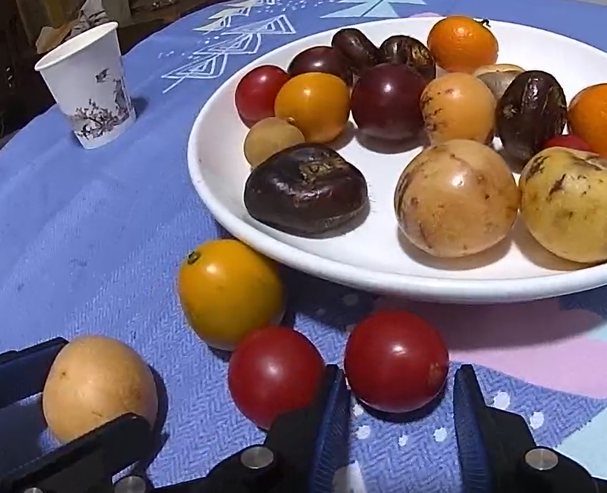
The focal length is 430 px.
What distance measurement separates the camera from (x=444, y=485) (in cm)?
10.4

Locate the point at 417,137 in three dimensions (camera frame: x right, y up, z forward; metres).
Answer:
(0.056, 0.056, 0.209)

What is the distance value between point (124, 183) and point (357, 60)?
161 mm

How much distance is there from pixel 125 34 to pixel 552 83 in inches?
48.34

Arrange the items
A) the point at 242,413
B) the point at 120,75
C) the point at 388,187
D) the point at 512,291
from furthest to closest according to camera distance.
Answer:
the point at 120,75 > the point at 388,187 > the point at 242,413 > the point at 512,291

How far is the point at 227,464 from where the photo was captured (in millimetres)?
78

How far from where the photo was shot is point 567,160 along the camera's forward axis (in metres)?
0.12

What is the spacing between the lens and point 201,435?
0.437ft

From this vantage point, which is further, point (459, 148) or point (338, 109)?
point (338, 109)

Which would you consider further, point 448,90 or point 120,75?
point 120,75

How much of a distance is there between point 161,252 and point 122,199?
6.8cm

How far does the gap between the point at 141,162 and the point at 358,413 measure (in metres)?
0.22

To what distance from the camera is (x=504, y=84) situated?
7.07 inches

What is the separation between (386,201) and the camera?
181 mm

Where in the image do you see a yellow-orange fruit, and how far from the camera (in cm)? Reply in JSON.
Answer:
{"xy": [227, 289], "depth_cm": 13.2}

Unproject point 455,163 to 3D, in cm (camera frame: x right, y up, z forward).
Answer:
(4.7, 2.7, 12.8)

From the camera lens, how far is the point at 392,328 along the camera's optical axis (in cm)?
11.7

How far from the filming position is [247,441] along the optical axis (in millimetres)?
128
